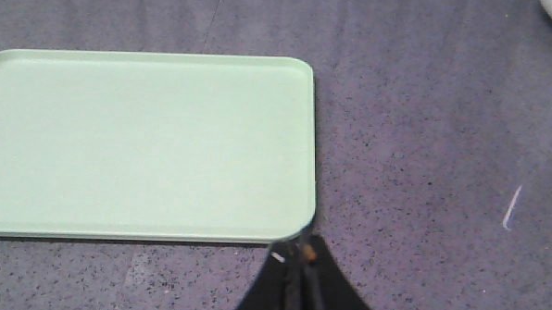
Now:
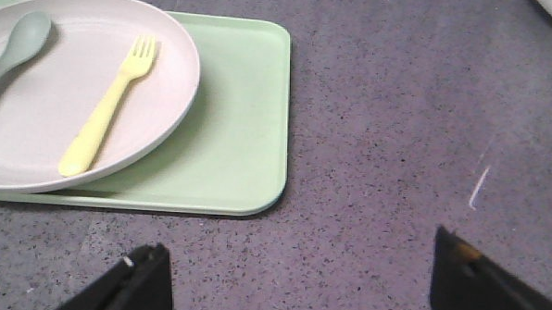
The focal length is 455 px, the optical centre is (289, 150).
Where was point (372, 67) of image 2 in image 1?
[394, 94]
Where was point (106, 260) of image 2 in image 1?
[149, 290]
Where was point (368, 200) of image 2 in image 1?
[397, 224]
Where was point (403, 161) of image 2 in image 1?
[430, 184]
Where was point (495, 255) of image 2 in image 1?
[530, 274]
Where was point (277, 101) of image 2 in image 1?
[303, 132]
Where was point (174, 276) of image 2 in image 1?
[213, 303]
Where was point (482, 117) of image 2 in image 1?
[507, 137]
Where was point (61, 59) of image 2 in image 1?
[101, 104]
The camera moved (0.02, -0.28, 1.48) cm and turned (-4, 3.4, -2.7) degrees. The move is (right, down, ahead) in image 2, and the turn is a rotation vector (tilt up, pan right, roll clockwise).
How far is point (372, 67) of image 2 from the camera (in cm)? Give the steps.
Same point in image 1: (394, 94)
Lens distortion: small
Without the rotation = (394, 94) rotated by (4, -3.4, 2.7) degrees = (370, 67)
Disparity in x = 370 - 372 = -2 px, too small to triangulate
Estimated depth: about 48.4 cm
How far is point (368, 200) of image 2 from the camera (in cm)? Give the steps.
Same point in image 1: (397, 224)
Lens distortion: small
Without the rotation = (397, 224) rotated by (4, -3.4, 2.7) degrees = (365, 195)
Disparity in y = 195 - 200 = -5 px, too small to triangulate
Estimated depth: about 35.4 cm
